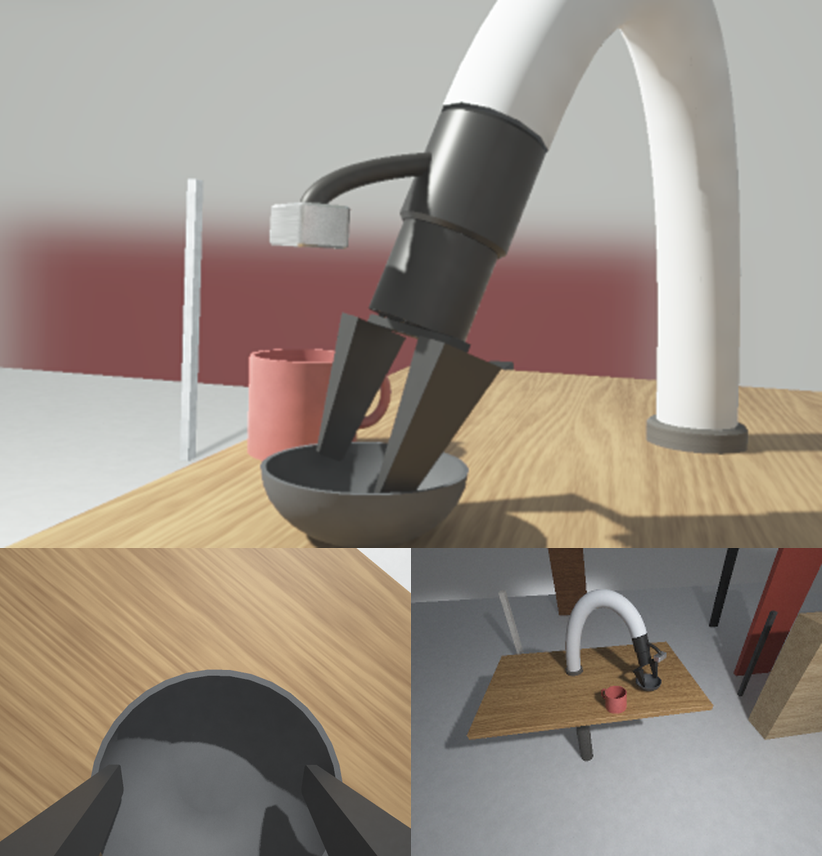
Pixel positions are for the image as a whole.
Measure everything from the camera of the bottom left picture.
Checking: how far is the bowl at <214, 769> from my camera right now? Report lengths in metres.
Close to 0.160m.

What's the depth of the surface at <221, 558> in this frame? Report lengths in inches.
6.6in from the camera.

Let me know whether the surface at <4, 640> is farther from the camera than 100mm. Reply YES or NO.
YES

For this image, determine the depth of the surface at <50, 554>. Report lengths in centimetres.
Its depth is about 16.5cm.

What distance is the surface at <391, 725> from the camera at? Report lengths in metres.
Its depth is about 0.166m.

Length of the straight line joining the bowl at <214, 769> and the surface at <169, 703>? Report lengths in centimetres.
~5.2cm

